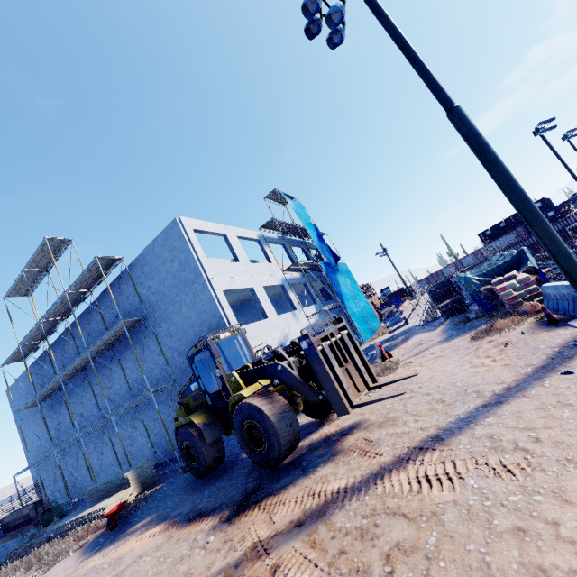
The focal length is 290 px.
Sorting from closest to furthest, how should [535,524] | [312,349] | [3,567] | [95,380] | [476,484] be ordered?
1. [535,524]
2. [476,484]
3. [312,349]
4. [3,567]
5. [95,380]

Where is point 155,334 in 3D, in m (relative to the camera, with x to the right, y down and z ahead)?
(-7.55, 2.58, 16.38)

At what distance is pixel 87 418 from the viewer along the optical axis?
21.4 m

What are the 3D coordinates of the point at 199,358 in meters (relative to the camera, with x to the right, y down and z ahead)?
(-3.54, 2.78, 11.48)

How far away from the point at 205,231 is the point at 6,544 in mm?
22756

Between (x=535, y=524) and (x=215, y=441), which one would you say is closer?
(x=535, y=524)

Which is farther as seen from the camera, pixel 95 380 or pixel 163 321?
pixel 95 380

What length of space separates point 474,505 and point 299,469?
441 cm

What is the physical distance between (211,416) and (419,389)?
7.10 m

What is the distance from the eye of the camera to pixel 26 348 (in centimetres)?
2227

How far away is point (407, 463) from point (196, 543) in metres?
4.74

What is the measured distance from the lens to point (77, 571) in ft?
25.7

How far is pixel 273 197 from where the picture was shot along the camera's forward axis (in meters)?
28.0

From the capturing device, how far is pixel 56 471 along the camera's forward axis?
79.2 feet

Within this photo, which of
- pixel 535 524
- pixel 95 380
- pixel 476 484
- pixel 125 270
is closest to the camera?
pixel 535 524

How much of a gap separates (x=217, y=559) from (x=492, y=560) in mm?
4557

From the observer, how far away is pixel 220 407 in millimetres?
10164

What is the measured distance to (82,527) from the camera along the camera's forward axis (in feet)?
39.0

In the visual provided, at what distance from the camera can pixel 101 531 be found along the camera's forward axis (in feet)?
34.0

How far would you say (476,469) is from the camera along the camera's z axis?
3.99 meters

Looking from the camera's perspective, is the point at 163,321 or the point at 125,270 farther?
the point at 125,270

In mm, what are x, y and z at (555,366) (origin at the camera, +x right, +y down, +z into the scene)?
(5096, 1487, 5500)

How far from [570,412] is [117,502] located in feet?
49.3
